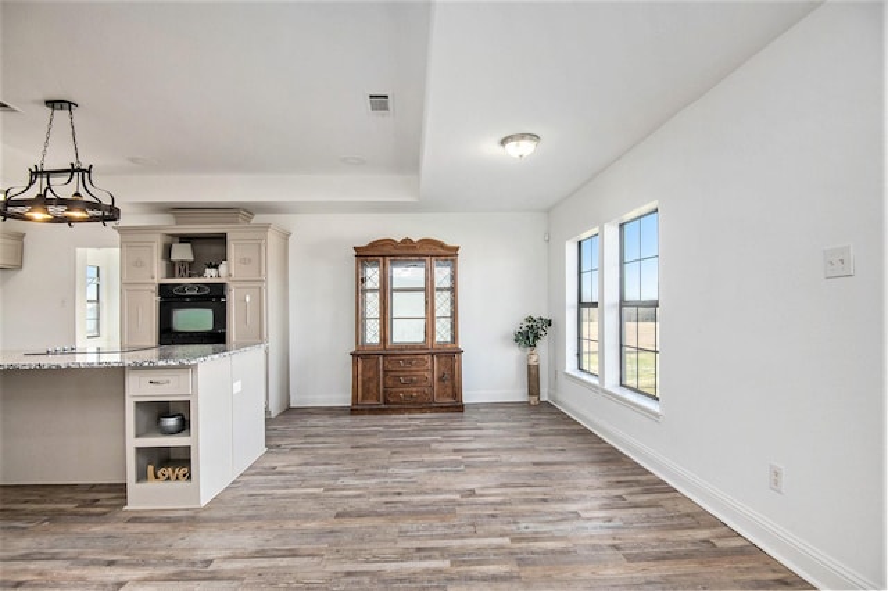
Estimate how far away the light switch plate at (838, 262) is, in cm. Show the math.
Endpoints: (838, 246), (838, 278)
Actual span ≈ 12.6 cm
Span in pixels = 278 − 246 = 32 px
Focal length ≈ 460 px
Distance from the camera = focal length × actual span / span in pixels = 460 × 12.6 / 32 = 181.1 cm
